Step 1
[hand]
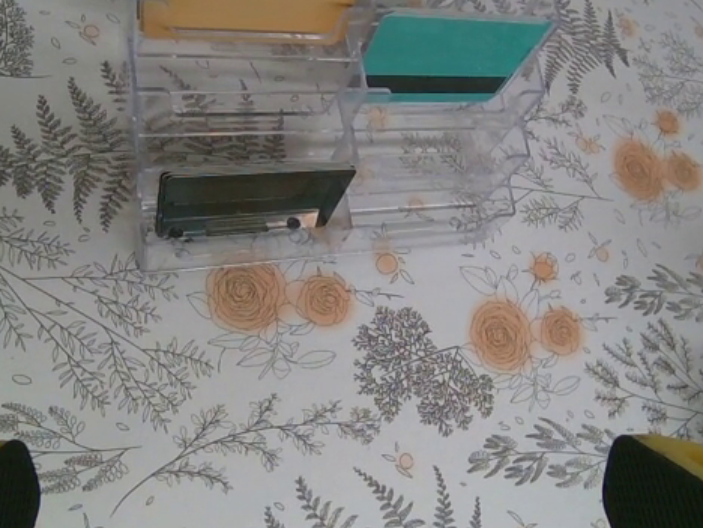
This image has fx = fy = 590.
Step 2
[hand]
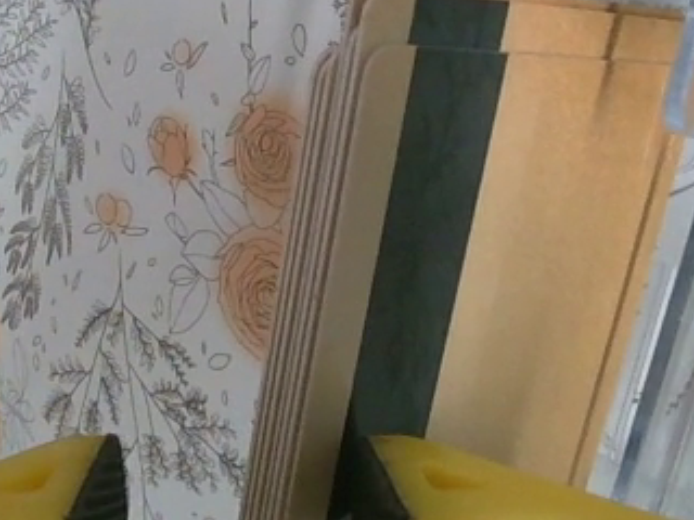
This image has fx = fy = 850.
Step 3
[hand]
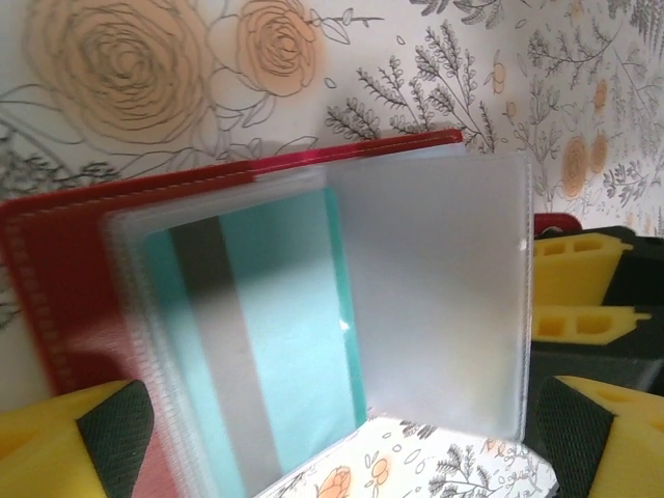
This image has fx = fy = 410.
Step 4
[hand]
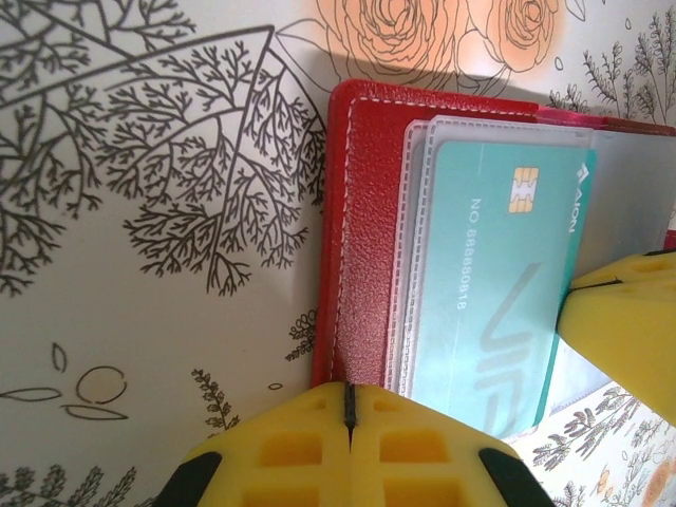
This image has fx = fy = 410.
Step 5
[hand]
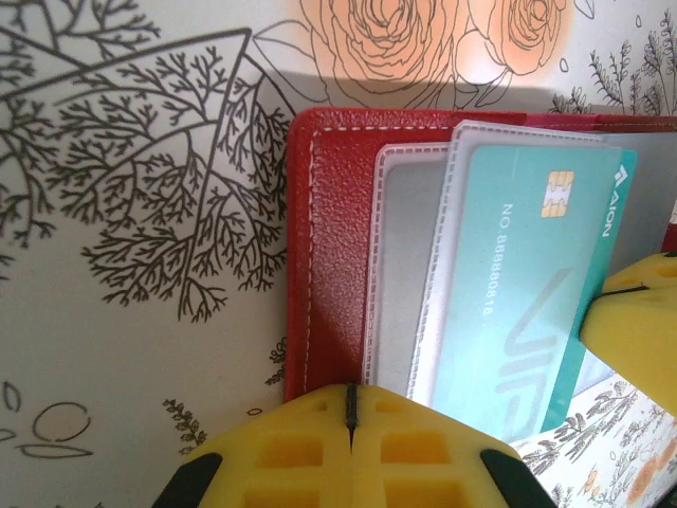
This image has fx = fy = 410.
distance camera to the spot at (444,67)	86 mm
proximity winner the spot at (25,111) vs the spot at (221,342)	The spot at (25,111)
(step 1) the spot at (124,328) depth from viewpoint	263 mm
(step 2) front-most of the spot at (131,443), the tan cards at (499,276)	The tan cards at (499,276)
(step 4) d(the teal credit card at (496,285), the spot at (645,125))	86 mm
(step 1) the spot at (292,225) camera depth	306 mm
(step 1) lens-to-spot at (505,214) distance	360 mm
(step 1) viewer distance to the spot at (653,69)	453 mm
